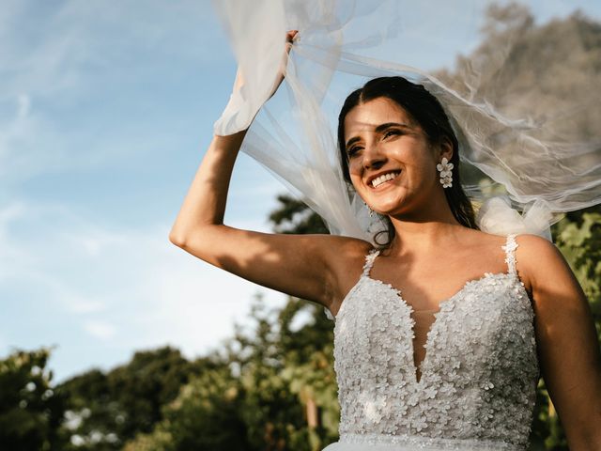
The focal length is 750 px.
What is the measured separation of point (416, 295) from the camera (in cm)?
260

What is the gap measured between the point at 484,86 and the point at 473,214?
0.56m

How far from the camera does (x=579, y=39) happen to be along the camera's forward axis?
2432 mm

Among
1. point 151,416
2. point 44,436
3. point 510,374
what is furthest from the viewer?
point 151,416

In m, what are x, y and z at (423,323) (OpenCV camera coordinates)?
(0.41, 0.33, 2.51)

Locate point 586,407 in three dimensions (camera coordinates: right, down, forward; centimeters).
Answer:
(88, 56, 233)

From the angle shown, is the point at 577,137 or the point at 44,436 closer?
the point at 577,137

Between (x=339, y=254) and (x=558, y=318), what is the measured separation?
0.84 metres

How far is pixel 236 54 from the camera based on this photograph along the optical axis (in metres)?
2.49

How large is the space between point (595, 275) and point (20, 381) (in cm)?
780

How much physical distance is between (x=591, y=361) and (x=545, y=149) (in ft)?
2.54

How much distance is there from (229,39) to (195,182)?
0.63m

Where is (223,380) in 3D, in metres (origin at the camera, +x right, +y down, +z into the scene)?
(-1.71, 3.46, 16.88)

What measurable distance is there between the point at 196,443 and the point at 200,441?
362 mm

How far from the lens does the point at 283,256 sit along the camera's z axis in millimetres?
2805

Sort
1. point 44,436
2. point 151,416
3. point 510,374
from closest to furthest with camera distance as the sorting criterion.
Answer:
point 510,374 → point 44,436 → point 151,416

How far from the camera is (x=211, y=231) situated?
2828 mm

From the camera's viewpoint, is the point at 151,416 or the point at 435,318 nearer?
the point at 435,318

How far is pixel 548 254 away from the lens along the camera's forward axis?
2.47 metres

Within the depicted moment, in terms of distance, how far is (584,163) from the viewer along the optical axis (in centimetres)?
268

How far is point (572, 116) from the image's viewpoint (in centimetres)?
257

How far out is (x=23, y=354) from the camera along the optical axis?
10.2m

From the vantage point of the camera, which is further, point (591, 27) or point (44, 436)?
point (44, 436)
